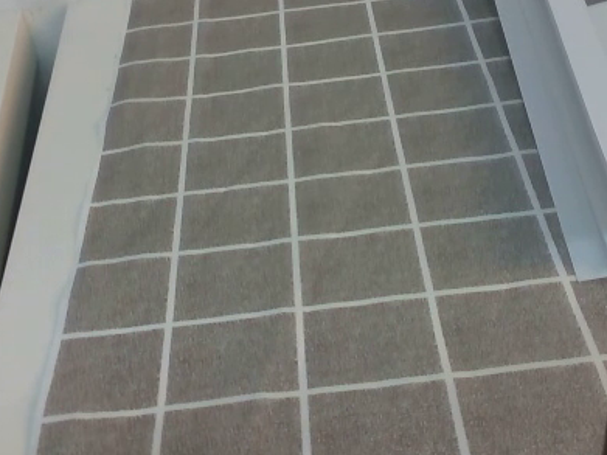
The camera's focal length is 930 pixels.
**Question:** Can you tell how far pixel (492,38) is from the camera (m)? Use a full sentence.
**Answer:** In camera coordinates, pixel (492,38) has a depth of 0.505 m.

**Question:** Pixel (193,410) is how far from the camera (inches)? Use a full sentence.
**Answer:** The depth of pixel (193,410) is 13.5 in.

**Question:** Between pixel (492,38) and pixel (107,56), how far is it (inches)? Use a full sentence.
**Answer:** The 3D distance between pixel (107,56) and pixel (492,38) comes to 8.6 in.

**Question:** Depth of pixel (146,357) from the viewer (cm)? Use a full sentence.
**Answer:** From the viewpoint of this photo, pixel (146,357) is 36.6 cm away.

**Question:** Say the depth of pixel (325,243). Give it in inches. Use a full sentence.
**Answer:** The distance between the lens and pixel (325,243) is 15.8 in.

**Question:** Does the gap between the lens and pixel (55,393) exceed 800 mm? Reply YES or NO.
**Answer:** NO.

